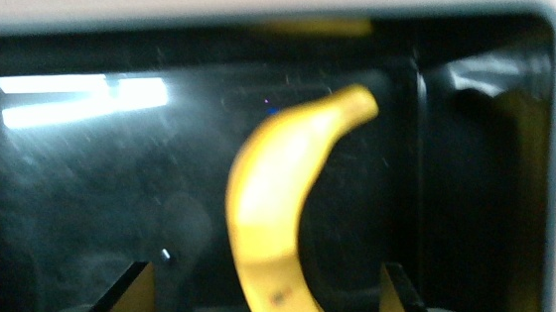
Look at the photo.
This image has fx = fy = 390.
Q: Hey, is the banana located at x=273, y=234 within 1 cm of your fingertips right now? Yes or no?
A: no
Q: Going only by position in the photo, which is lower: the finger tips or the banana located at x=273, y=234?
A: the finger tips
